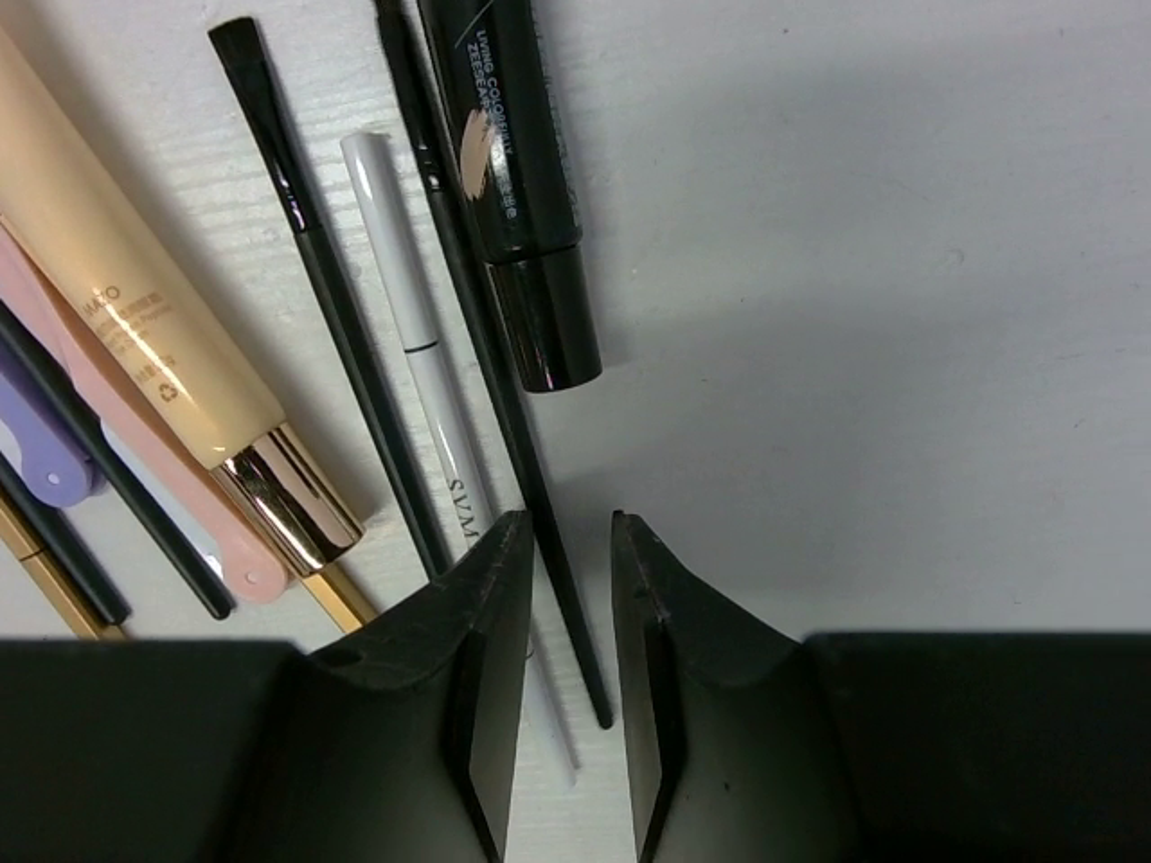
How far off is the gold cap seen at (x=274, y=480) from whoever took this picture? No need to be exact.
5 inches
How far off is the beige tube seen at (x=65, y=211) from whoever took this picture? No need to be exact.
5 inches
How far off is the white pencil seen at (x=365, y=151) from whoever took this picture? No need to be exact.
5 inches
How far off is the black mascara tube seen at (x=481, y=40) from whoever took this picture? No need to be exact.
4 inches
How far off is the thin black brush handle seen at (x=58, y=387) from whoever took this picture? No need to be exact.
6 inches
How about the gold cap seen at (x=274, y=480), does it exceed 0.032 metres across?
no
